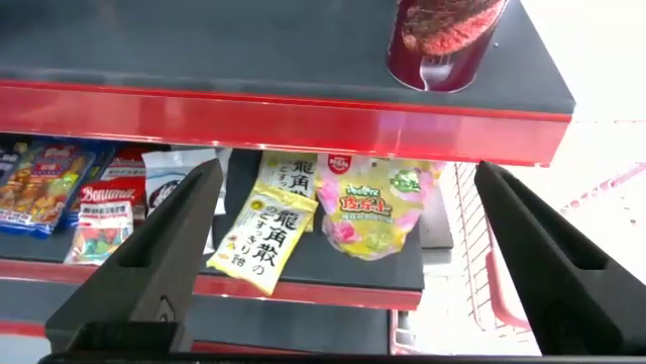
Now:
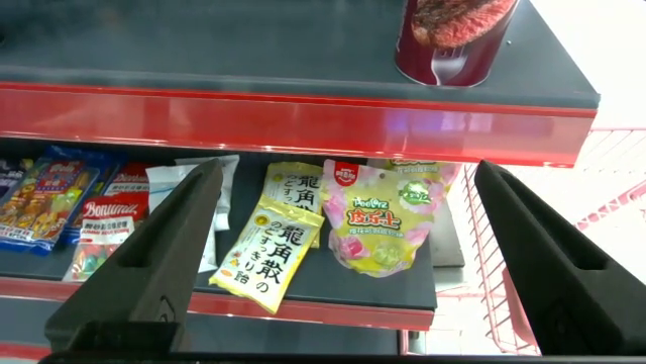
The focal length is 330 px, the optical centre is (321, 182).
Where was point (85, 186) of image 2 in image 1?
[81, 170]
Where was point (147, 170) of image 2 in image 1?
[143, 155]
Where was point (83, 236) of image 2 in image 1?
[81, 220]
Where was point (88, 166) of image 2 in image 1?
[83, 150]
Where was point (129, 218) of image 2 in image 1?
[127, 203]
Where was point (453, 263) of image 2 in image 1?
[442, 244]
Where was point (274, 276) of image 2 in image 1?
[269, 259]
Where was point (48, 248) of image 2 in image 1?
[48, 231]
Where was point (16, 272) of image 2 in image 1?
[18, 255]
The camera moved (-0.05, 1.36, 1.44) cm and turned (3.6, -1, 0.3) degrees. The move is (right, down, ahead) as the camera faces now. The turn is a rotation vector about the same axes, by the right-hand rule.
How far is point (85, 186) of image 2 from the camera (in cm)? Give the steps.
Same point in image 1: (81, 170)
Lens distortion: small
Corrected for the turn = (81, 170) rotated by (-3.6, 1, -0.3) degrees = (90, 192)
Shift in y = 192 − 186 = 6 px, too small to triangulate
Depth by eye ≈ 66.2 cm
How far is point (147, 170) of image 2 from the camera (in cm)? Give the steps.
Same point in image 1: (143, 155)
Lens distortion: small
Corrected for the turn = (143, 155) rotated by (-3.6, 1, -0.3) degrees = (151, 177)
Shift in y = 177 − 170 = 7 px, too small to triangulate
Depth by eye ≈ 63.9 cm
